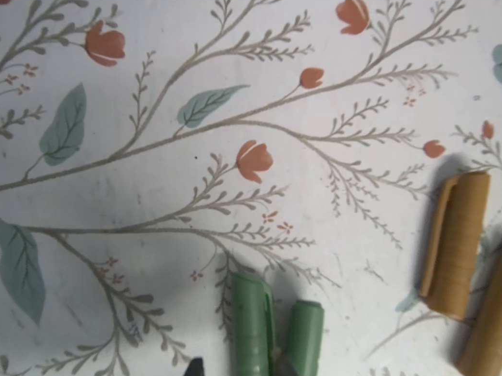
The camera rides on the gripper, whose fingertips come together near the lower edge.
How far in front of the end effector tip, along its axis, is the green pen cap @ (252, 352)? ~1.9 cm.
L/R offset to the green pen cap @ (252, 352) from the tips? 0.6 cm to the right.
